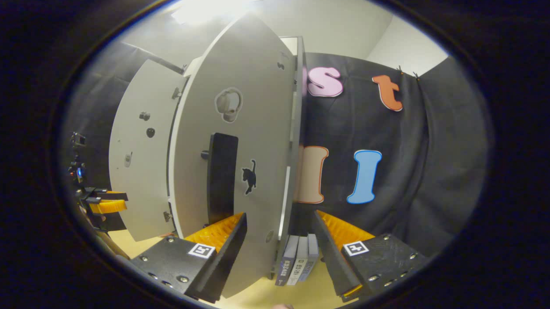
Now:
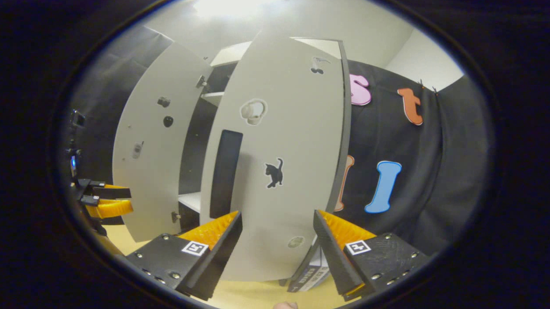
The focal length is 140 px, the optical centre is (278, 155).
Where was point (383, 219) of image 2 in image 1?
[370, 210]
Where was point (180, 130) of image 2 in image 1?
[161, 139]
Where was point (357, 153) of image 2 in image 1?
[331, 143]
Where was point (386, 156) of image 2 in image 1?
[364, 144]
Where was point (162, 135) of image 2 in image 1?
[146, 145]
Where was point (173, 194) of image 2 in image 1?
[163, 196]
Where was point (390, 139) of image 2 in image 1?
[367, 128]
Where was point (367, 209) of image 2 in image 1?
[349, 199]
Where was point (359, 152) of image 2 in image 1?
[332, 142]
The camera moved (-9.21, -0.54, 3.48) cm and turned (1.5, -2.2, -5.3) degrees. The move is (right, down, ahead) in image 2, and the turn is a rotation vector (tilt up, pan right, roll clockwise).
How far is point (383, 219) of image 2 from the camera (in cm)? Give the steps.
In image 1: (370, 210)
Lens distortion: too large to triangulate
Estimated depth: about 53.3 cm
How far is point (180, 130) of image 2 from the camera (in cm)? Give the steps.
In image 1: (161, 139)
Lens distortion: too large to triangulate
Estimated depth: about 39.3 cm
